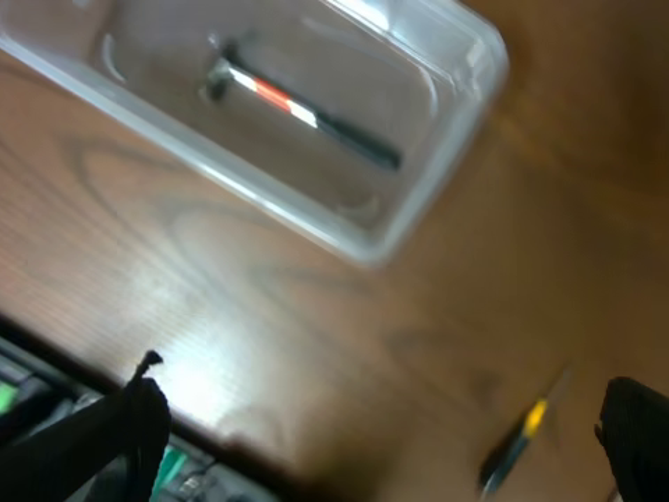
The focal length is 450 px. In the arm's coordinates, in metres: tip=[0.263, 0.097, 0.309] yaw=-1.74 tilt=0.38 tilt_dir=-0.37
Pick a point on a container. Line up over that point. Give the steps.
Container: pixel (395, 63)
Going straight down, the gripper lands at: (355, 266)
Offset right in the picture ≈ 0.036 m
Offset up in the picture ≈ 0.183 m
Picture right, in the arm's axes = (cos(yaw), sin(yaw)) = (cos(-1.74), sin(-1.74)) = (-0.168, -0.986)
Picture up, in the arm's axes = (-sin(yaw), cos(yaw)) = (0.986, -0.168)
Move = offset right × picture right + offset up × picture up = 0.036 × (-0.168, -0.986) + 0.183 × (0.986, -0.168) = (0.174, -0.066) m
Target = tip + move = (0.263, 0.097) + (0.174, -0.066) = (0.437, 0.031) m
Length of the move = √(0.174² + (-0.066)²) = 0.186 m
Lined up before moving (within 0.02 m)? 0.186 ≥ 0.02, so no
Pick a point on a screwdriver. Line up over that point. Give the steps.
Screwdriver: pixel (501, 460)
Going straight down, the gripper lands at: (355, 266)
Offset right in the picture ≈ 0.141 m
Offset up in the picture ≈ -0.189 m
Picture right, in the arm's axes = (cos(yaw), sin(yaw)) = (cos(-1.74), sin(-1.74)) = (-0.168, -0.986)
Picture up, in the arm's axes = (-sin(yaw), cos(yaw)) = (0.986, -0.168)
Move = offset right × picture right + offset up × picture up = 0.141 × (-0.168, -0.986) + (-0.189) × (0.986, -0.168) = (-0.210, -0.107) m
Target = tip + move = (0.263, 0.097) + (-0.210, -0.107) = (0.053, -0.010) m
Length of the move = √((-0.210)² + (-0.107)²) = 0.236 m
Lined up before moving (within 0.02 m)? 0.236 ≥ 0.02, so no
